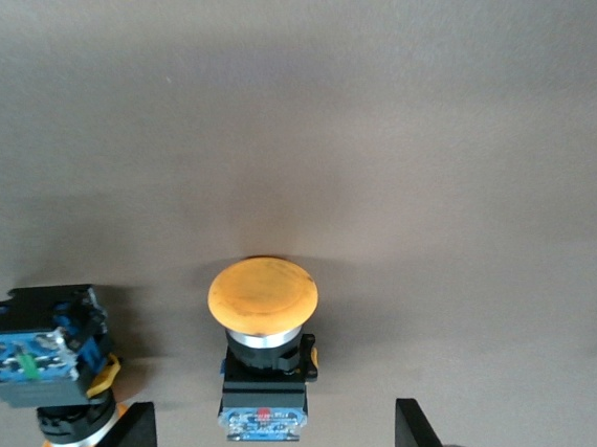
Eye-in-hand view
How should the TCP move, along its own three axes, to reach the yellow-capped button near (264, 347), in centimetres? Use signs: + is left and up and forward.
(+0.4, +3.2, -1.8)
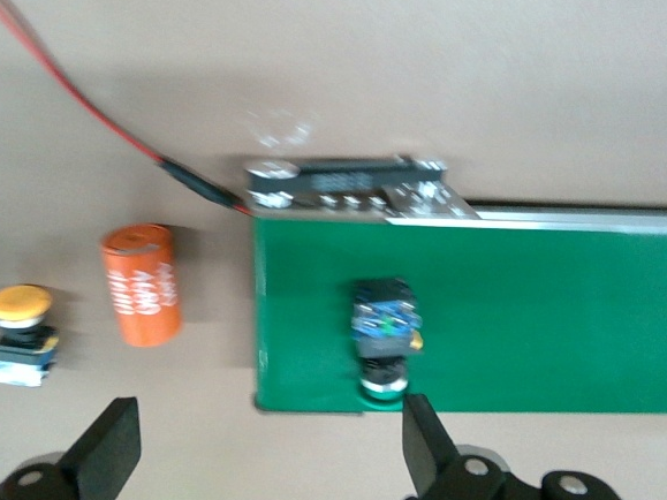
How should the TCP move, along its own three axes, to reach the orange cylinder near (143, 283), in centimetres? Count left and up and forward as positive.
(+9.9, +1.7, +14.3)
